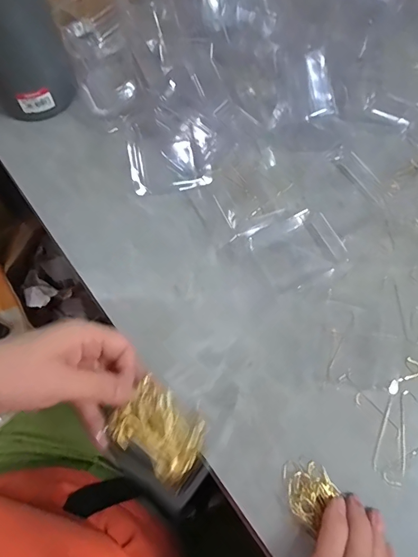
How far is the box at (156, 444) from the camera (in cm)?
31.6
